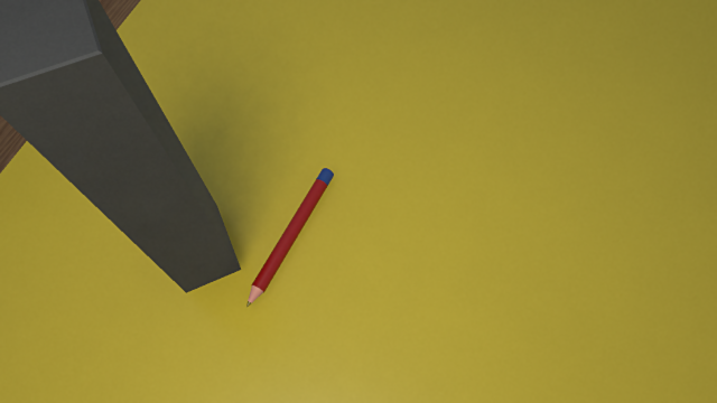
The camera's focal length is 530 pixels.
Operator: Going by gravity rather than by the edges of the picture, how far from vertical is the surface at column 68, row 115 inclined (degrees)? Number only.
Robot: 0
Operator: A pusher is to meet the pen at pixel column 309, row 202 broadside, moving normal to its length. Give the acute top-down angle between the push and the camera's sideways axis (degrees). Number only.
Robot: 28
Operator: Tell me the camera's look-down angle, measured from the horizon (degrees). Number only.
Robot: 63
